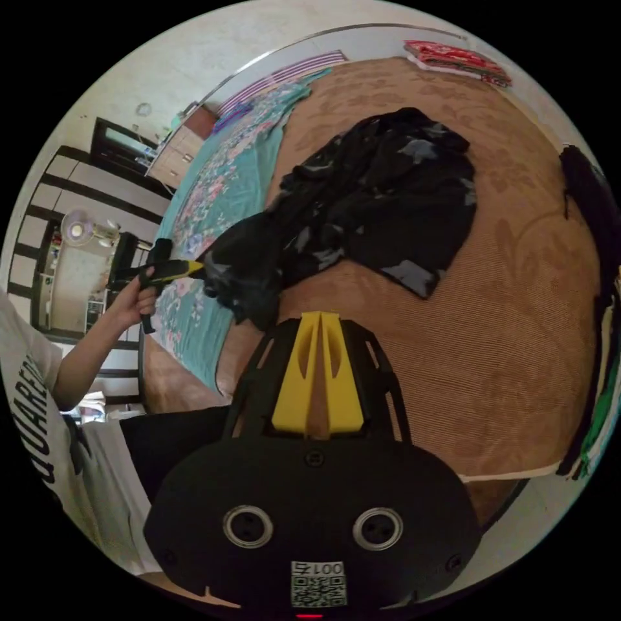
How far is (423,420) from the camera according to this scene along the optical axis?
0.630 ft

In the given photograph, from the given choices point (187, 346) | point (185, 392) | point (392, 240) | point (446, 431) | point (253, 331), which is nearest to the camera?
point (446, 431)

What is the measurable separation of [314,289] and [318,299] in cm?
2.0

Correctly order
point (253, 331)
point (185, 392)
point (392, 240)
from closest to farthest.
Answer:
1. point (392, 240)
2. point (253, 331)
3. point (185, 392)

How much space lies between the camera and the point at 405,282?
23.7cm

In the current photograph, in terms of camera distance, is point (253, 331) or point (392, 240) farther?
point (253, 331)

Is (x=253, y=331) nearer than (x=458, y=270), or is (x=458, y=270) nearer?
(x=458, y=270)

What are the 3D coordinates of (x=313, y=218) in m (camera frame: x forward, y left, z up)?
(0.310, -0.005, 0.182)

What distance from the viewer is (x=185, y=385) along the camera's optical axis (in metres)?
1.55

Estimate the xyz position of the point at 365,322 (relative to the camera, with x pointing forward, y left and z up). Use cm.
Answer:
(26.2, -8.1, -0.8)

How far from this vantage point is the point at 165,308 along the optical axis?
0.60m

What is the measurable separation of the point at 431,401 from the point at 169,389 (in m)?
2.61

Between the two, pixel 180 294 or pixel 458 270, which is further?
pixel 180 294

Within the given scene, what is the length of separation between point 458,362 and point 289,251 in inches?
12.84

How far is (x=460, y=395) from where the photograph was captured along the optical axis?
0.18 m

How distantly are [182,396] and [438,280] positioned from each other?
2295 millimetres

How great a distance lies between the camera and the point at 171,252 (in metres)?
0.67

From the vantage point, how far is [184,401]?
155.7 centimetres

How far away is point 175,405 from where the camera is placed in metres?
1.65

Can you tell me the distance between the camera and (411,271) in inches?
9.18

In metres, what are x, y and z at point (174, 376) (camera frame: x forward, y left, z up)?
(1.695, 1.575, -0.684)

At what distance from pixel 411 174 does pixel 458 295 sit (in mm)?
229

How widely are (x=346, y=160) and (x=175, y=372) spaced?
234.9 cm
